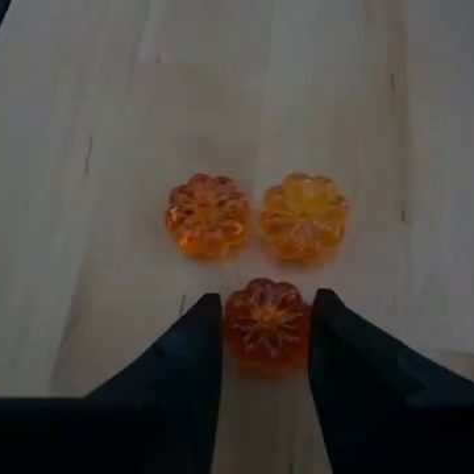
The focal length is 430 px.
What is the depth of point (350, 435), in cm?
7.6
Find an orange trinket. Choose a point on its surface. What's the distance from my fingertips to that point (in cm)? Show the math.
Where the fingertips would meet: pixel (263, 312), depth ≈ 10.9 cm
Orange trinket: pixel (266, 310), depth ≈ 9.9 cm
Ahead = object depth - fingertip depth = 9.9 - 10.9 = -1.0 cm
Right of the fingertips ≈ 0.0 cm
Down from the fingertips ≈ -0.2 cm
Distance = √(ahead² + right² + down²) = √((-1.0)² + 0.0² + (-0.2)²) = 1.0 cm
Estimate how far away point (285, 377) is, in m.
0.099
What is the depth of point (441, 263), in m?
0.105
